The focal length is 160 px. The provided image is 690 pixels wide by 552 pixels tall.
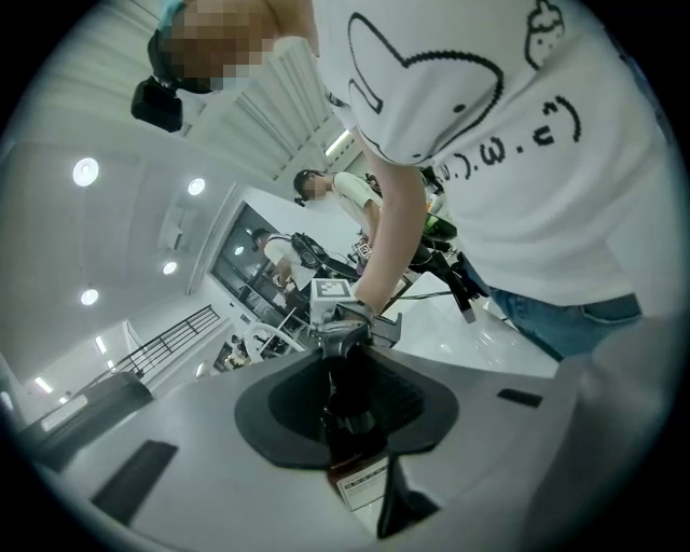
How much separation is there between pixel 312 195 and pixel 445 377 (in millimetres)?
1291

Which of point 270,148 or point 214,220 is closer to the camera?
point 270,148

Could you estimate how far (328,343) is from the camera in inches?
3.65

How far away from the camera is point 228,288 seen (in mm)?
5710

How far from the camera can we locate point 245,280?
5.680m

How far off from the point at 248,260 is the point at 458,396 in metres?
6.412

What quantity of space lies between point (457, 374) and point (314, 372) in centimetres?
6.9

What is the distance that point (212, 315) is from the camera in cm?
527.2

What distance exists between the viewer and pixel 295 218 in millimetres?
4642

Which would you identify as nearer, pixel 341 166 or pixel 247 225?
pixel 341 166

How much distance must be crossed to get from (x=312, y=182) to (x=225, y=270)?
20.562 ft

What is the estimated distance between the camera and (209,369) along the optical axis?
3913 mm

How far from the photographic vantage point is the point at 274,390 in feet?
0.172

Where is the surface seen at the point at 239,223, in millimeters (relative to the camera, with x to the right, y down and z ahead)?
(-3581, -1672, 5003)

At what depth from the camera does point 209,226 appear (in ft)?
14.574

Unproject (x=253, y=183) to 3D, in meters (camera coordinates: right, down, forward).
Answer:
(-1.275, -1.265, 2.002)

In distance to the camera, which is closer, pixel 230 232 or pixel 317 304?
pixel 317 304

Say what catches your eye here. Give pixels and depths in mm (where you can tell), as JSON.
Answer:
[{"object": "paper label", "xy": [364, 482]}, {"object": "soap dispenser", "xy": [352, 415], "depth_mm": 89}]
